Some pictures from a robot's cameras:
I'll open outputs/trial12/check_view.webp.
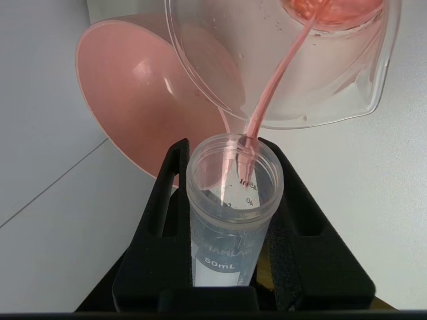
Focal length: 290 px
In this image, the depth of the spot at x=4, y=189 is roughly 30.3 cm.
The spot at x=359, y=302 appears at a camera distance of 6.5 cm.
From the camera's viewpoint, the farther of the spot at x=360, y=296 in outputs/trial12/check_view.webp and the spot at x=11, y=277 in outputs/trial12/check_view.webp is the spot at x=11, y=277 in outputs/trial12/check_view.webp.
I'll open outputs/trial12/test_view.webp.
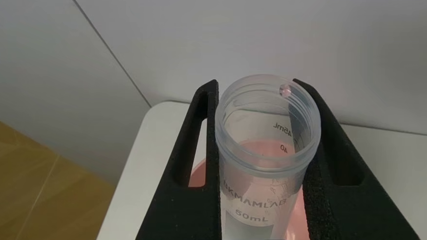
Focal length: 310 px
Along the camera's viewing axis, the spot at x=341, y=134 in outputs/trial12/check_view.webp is 23.5 cm out.
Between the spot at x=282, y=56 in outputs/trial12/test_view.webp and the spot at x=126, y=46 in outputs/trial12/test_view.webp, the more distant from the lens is the spot at x=126, y=46 in outputs/trial12/test_view.webp.
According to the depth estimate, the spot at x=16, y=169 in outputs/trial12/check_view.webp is 30.5 cm from the camera.
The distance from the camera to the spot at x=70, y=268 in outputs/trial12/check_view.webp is 50.6 cm.
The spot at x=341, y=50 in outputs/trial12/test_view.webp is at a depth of 24.7 cm.
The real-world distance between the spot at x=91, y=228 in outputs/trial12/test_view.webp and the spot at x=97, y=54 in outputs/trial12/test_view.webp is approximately 94.4 cm.
